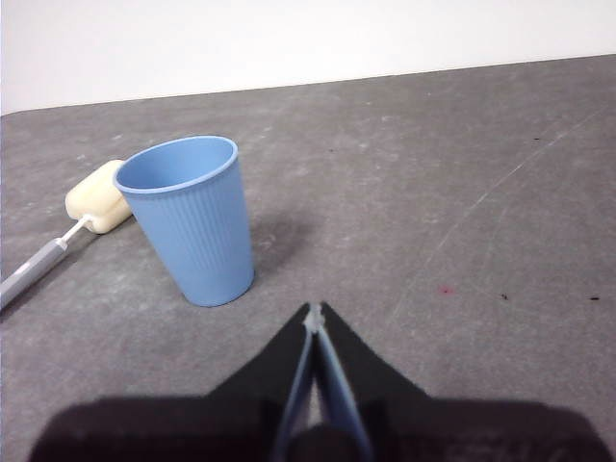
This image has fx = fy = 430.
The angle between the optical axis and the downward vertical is 56 degrees.
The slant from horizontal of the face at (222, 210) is 82 degrees.
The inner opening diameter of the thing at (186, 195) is 3 in.
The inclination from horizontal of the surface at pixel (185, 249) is 82 degrees.
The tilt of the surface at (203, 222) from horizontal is 82 degrees.
